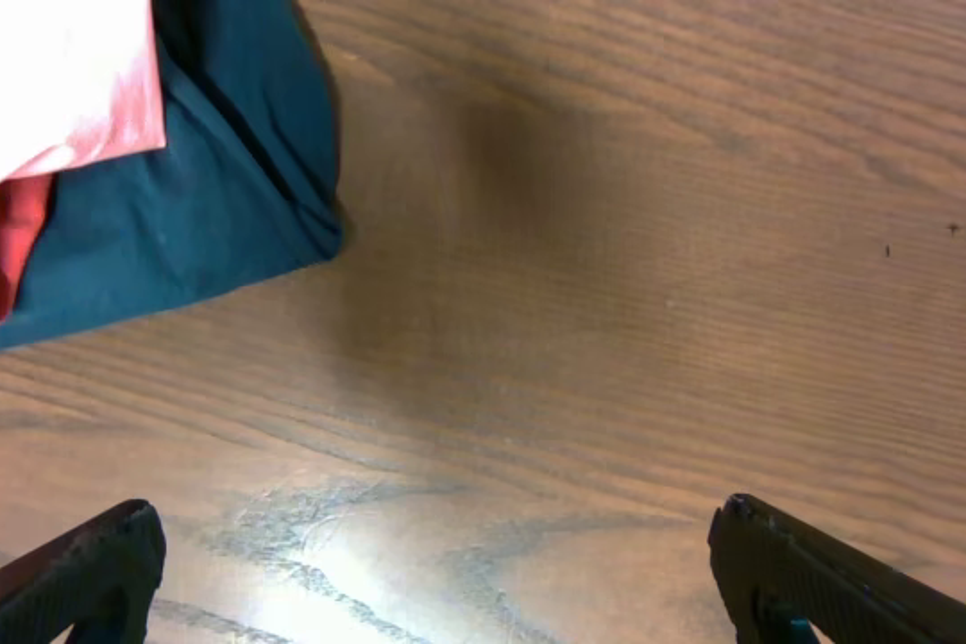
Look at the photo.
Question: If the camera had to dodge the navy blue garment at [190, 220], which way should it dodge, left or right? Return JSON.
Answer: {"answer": "right"}

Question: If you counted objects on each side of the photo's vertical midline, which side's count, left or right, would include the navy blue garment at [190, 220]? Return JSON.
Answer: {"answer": "left"}

